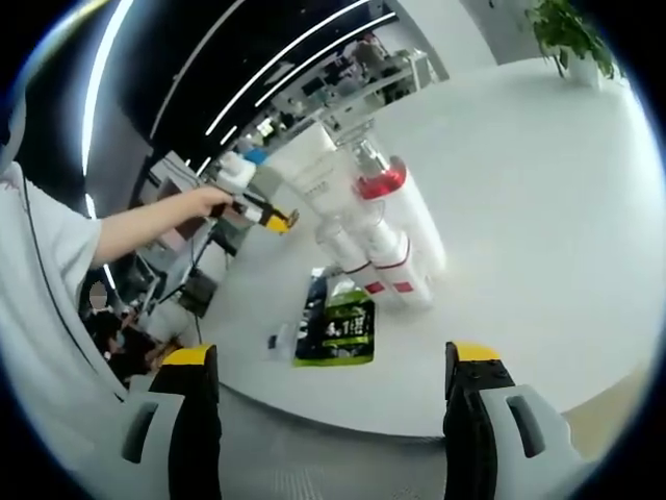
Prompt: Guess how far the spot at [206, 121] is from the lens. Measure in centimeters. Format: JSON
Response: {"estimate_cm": 339.6}

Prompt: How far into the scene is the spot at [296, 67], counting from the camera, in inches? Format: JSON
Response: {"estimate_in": 129.2}

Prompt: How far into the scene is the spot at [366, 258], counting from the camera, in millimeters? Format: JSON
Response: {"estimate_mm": 173}

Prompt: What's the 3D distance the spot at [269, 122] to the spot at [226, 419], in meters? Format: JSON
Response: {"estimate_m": 4.899}

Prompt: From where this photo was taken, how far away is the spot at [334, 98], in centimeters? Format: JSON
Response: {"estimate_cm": 352.9}

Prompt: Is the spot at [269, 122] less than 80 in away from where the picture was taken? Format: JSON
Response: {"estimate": false}

